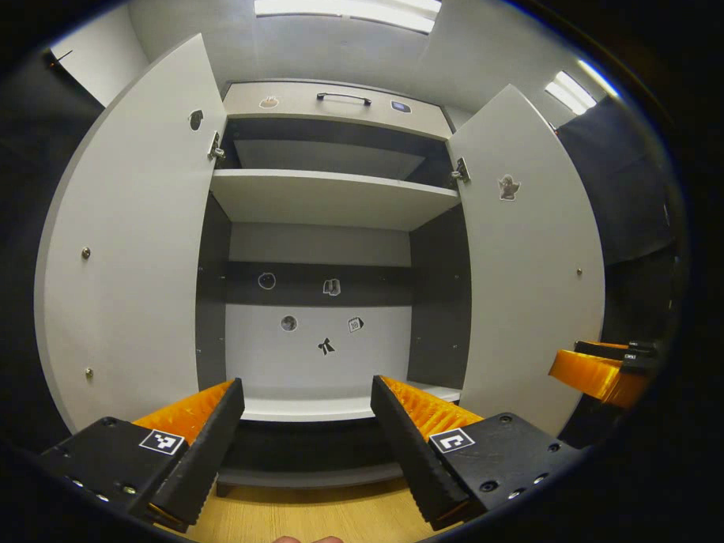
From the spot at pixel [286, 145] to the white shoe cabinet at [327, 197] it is 17.2 centimetres.
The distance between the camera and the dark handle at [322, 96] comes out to 36.6 centimetres.
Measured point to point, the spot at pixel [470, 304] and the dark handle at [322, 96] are 50.8 centimetres apart.
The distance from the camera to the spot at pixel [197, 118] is 21.2 centimetres.
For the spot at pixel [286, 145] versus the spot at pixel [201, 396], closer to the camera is the spot at pixel [201, 396].
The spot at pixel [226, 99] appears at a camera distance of 30.8 centimetres.
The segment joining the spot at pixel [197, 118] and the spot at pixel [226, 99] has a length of 16.9 centimetres.
